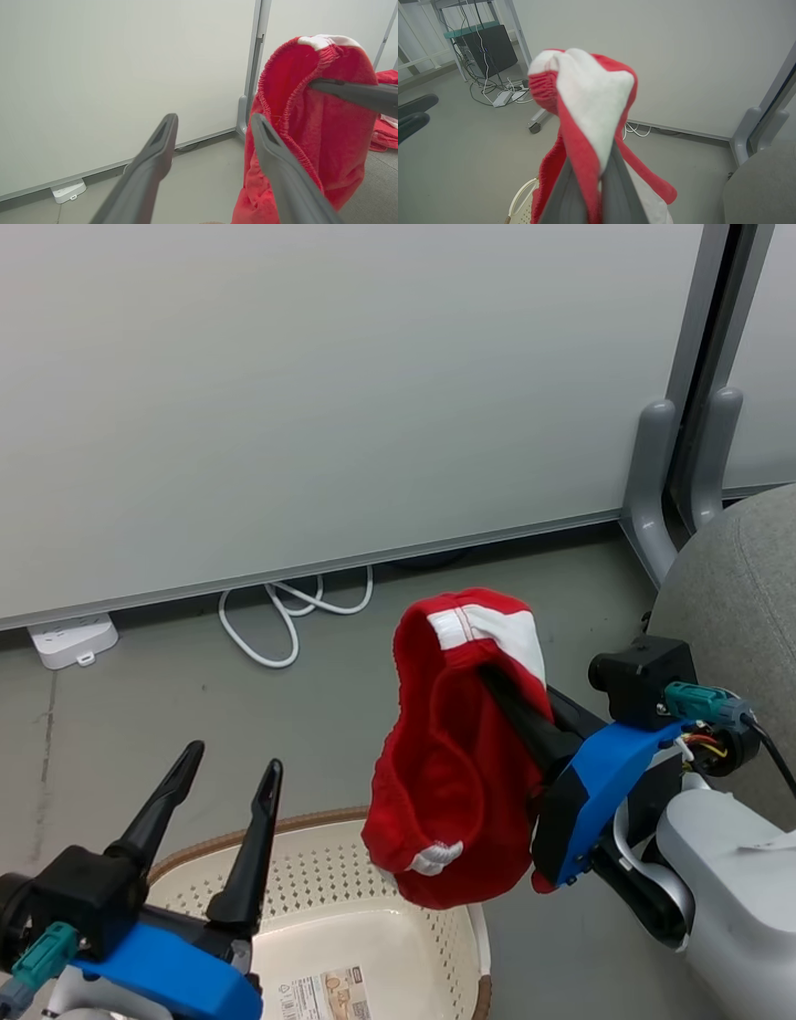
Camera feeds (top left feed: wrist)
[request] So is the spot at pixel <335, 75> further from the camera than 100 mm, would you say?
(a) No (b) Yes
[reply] b
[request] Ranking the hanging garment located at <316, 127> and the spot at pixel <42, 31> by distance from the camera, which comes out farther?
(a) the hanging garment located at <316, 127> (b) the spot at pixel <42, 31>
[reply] b
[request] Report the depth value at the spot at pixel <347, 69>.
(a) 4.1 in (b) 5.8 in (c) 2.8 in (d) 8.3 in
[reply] b
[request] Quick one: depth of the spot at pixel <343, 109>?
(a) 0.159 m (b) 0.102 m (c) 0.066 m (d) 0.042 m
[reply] a
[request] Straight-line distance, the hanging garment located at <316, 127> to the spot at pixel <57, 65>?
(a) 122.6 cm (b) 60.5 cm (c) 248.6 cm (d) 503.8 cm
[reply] b
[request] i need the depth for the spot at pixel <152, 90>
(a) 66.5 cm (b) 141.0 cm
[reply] a
